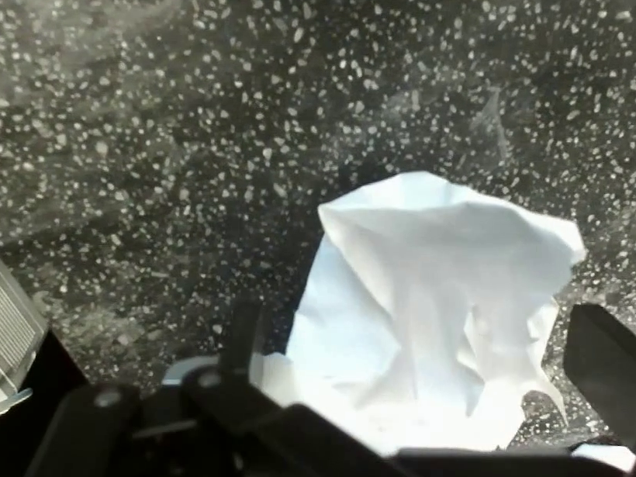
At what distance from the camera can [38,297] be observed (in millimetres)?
192

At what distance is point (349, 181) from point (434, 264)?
0.122 feet

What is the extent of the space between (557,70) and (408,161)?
4.9 cm

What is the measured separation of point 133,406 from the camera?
0.105 meters

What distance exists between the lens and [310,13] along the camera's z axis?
0.153 metres

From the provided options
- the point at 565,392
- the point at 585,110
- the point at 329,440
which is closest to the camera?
the point at 329,440

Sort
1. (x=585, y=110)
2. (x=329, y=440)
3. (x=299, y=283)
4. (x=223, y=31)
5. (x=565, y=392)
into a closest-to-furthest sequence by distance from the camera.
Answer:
1. (x=329, y=440)
2. (x=223, y=31)
3. (x=585, y=110)
4. (x=299, y=283)
5. (x=565, y=392)

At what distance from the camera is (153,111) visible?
16.3 cm

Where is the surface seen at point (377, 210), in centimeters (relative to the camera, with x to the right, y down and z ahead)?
(1.8, -0.8, 17.1)

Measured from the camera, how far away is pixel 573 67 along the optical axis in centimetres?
16.7

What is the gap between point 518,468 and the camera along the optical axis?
0.093 meters

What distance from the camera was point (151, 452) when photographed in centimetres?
11.0

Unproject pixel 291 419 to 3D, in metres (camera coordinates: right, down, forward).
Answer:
(-0.004, 0.030, 0.095)

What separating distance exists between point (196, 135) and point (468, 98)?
0.081m

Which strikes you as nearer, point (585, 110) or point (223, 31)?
point (223, 31)

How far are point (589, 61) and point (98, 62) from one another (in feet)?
0.455

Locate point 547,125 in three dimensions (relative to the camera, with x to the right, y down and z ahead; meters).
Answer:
(0.070, -0.035, 0.176)

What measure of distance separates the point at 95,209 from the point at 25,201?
2.0 centimetres

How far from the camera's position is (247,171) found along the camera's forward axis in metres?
0.176

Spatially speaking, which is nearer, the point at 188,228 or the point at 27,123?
the point at 27,123

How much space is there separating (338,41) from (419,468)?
0.375 feet

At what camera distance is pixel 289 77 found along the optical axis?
0.162 m

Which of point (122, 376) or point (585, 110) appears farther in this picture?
point (122, 376)
